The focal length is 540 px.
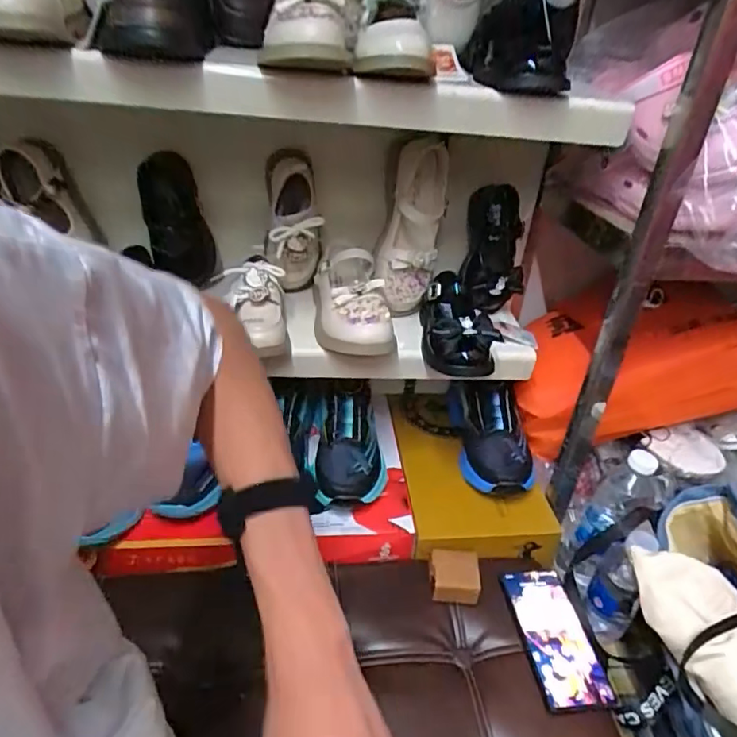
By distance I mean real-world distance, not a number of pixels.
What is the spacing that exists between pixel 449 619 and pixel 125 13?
0.697 meters

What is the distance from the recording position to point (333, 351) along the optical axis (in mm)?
650

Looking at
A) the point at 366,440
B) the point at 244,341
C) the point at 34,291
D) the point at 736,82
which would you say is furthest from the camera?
the point at 366,440

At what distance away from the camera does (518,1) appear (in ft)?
1.784

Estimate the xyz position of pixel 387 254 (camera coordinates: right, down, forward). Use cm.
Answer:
(2.4, -14.6, 68.8)

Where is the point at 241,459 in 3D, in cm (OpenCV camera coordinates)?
(-8.8, 6.3, 37.1)

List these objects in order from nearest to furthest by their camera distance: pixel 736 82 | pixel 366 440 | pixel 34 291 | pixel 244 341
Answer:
pixel 34 291 < pixel 244 341 < pixel 736 82 < pixel 366 440

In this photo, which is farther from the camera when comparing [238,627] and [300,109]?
[238,627]

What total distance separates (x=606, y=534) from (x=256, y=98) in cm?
59.6

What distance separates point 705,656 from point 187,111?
715mm

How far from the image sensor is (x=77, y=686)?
359 millimetres

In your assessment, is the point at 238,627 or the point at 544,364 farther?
the point at 544,364

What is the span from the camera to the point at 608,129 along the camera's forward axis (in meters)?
0.517

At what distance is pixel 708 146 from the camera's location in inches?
19.55

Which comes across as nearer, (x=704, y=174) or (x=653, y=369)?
(x=704, y=174)

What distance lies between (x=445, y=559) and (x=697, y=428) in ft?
1.444

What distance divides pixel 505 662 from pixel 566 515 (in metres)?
0.253

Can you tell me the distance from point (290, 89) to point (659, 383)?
1.918 ft

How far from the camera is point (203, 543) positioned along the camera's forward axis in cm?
69.3

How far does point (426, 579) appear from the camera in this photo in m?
0.674

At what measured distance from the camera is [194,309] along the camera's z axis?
37.0 centimetres

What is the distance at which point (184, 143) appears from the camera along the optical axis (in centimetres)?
61.1

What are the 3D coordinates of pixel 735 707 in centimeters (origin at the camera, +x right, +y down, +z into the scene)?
(33.7, 31.2, 49.4)
